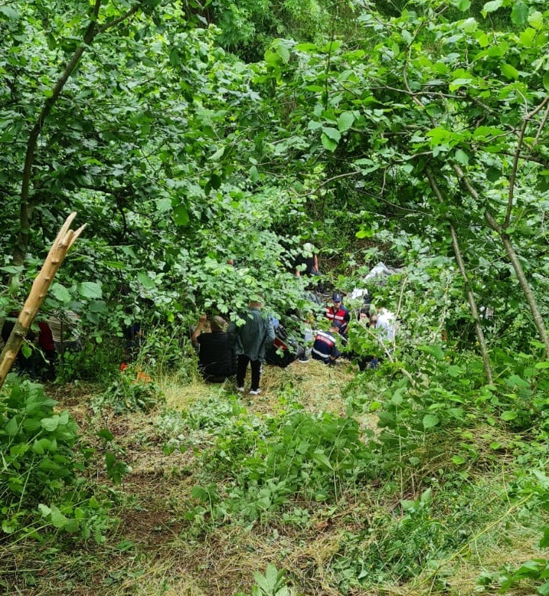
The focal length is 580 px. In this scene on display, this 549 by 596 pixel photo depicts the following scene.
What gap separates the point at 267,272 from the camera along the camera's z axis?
25.5ft

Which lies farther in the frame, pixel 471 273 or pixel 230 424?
pixel 230 424

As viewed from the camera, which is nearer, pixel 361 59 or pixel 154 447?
pixel 361 59

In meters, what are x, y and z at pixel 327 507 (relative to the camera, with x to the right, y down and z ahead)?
(0.37, 1.48, 4.07)

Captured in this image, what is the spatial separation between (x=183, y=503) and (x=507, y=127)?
12.9ft

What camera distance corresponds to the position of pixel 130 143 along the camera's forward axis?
4.12m

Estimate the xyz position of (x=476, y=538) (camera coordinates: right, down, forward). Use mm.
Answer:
(1013, 1203, 2887)

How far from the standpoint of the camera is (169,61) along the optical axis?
3.88 metres

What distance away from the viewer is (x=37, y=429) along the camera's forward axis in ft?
12.7

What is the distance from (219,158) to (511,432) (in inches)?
101

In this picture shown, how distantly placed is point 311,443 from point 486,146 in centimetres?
257

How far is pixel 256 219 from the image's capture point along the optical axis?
5.75m

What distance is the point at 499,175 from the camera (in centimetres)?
346

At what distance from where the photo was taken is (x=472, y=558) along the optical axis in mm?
2936

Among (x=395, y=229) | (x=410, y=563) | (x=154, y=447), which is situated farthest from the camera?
(x=154, y=447)

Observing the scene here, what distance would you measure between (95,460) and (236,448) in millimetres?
1455

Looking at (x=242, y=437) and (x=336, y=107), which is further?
(x=242, y=437)

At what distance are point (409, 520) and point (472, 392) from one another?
99 cm

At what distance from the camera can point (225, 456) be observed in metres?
5.35

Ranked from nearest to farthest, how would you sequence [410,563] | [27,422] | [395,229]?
[410,563]
[27,422]
[395,229]

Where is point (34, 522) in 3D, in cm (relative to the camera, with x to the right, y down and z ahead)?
(-152, 142, 364)

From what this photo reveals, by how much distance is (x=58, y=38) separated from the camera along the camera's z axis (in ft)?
13.1

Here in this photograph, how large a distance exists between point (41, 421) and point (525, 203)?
12.8 ft
